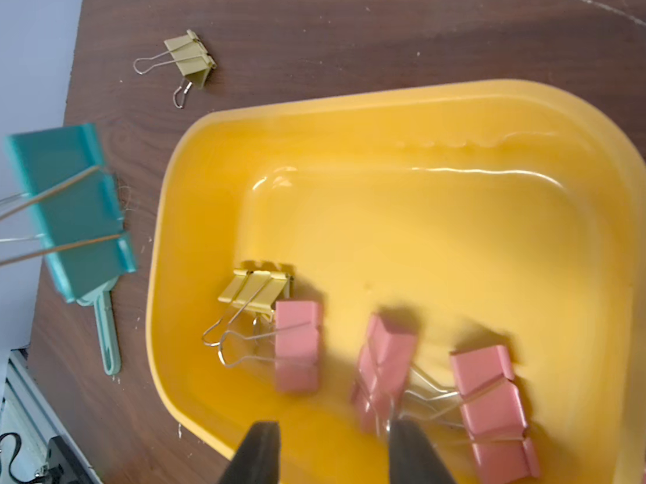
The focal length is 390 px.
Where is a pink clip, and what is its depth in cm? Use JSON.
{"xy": [505, 461], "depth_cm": 16.7}
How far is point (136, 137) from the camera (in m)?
0.414
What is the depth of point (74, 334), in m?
0.472
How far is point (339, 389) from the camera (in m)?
0.231
